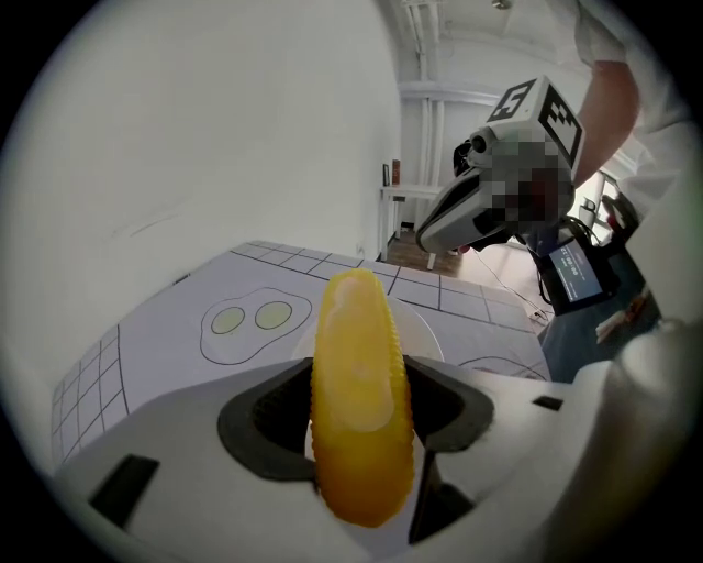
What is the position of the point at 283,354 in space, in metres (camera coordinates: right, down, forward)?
(-0.066, 0.071, 0.143)

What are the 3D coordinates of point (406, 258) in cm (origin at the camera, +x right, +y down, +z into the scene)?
(61.0, -24.3, 183.9)

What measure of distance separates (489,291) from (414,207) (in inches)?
98.15

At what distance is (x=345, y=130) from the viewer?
664 mm

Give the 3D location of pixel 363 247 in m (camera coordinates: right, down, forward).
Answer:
(0.069, -0.240, 1.219)

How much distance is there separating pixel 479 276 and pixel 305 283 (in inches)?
76.86

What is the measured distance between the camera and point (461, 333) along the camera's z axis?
0.157 meters

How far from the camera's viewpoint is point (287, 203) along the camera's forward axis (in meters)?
0.492

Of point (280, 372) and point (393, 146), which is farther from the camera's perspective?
point (393, 146)

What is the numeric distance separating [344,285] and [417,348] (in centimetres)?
9.4

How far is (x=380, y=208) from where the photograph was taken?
1438 mm

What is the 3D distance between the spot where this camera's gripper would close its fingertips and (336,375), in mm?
50

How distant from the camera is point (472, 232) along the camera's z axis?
11.2 cm

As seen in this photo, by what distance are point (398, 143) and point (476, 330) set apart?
226.9cm

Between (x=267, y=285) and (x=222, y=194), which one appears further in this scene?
(x=222, y=194)

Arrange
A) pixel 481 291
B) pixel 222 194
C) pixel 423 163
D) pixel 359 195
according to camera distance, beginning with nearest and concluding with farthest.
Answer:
pixel 481 291 → pixel 222 194 → pixel 359 195 → pixel 423 163

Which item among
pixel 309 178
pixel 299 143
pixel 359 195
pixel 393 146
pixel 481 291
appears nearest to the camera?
pixel 481 291

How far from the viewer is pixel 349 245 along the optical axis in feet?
3.289

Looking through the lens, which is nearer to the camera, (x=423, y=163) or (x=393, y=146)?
(x=393, y=146)

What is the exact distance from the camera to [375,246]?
1490mm

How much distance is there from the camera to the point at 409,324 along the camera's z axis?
15.9 centimetres

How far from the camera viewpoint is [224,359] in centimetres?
13.1

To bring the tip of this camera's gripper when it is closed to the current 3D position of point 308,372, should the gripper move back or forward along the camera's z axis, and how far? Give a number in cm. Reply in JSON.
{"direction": "back", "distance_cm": 3.3}

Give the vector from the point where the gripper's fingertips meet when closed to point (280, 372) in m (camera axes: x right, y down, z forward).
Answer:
(-0.043, -0.009, -0.040)

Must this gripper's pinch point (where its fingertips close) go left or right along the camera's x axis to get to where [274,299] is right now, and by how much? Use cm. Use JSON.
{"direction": "left", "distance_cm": 11.4}

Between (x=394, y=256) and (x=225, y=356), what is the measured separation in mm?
1868

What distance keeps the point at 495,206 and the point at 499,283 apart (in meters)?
2.016
